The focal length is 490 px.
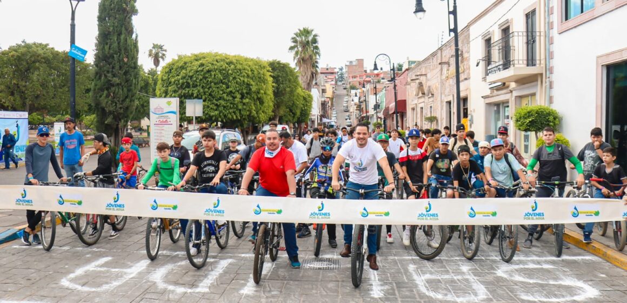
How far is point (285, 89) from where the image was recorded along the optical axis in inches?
1892

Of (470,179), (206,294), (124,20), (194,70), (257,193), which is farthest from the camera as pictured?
(194,70)

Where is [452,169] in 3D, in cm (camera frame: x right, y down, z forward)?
(221, 28, 776)

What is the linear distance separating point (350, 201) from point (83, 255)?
405 cm

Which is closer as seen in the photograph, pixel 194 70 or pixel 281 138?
pixel 281 138

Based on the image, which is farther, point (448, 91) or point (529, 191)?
point (448, 91)

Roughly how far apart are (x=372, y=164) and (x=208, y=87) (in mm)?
26822

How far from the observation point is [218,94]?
31.8 m

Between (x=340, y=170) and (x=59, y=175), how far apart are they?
493 cm

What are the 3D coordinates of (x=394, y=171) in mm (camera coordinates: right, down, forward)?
(1610, 404, 9750)

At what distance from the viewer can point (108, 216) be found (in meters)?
8.42

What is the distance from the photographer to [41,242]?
24.7 feet

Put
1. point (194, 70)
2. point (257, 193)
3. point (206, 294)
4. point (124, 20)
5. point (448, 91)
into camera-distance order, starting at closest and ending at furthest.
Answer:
point (206, 294)
point (257, 193)
point (124, 20)
point (448, 91)
point (194, 70)

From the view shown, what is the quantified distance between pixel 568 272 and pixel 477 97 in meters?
15.8

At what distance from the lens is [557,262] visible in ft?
22.1

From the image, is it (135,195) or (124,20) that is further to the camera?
(124,20)

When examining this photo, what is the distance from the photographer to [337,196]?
27.0 feet

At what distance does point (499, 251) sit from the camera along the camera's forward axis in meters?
7.14

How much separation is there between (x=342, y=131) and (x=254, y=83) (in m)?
14.6

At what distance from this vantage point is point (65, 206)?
702 centimetres

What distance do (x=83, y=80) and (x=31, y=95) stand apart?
16.7 feet

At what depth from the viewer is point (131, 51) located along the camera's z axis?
19.4 metres

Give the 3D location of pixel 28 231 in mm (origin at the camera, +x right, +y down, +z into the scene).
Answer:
(-4487, 1263, 7703)
